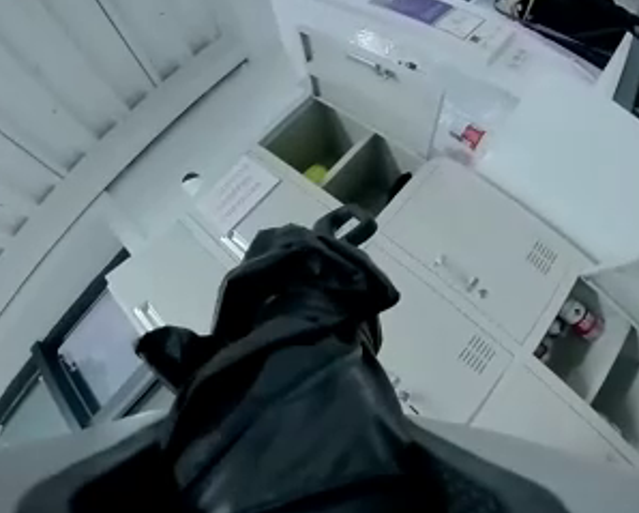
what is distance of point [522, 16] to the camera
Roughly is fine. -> roughly 149cm
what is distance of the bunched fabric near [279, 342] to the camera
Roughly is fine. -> roughly 10cm
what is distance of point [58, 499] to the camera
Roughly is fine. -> roughly 5cm
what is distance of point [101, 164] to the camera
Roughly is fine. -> roughly 139cm
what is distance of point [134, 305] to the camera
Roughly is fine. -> roughly 70cm
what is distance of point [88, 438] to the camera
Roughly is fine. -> roughly 7cm
